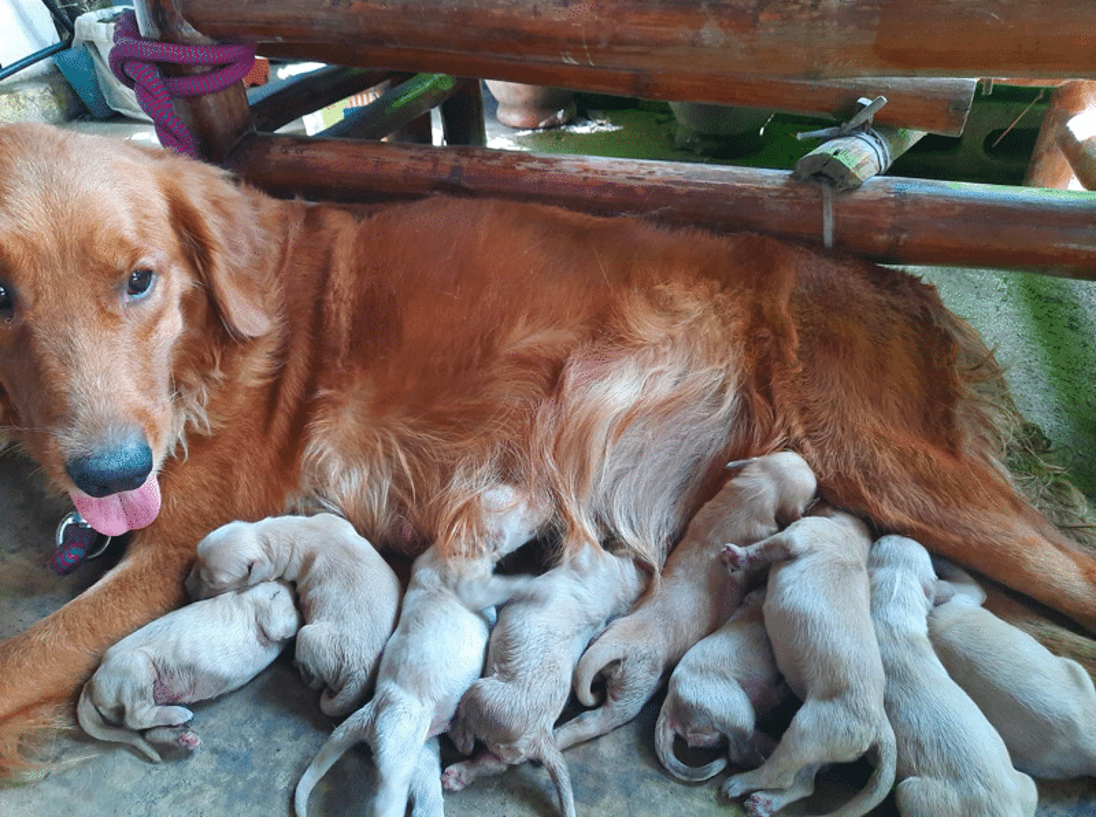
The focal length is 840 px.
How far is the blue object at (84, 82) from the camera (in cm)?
171.3
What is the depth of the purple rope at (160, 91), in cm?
74.9
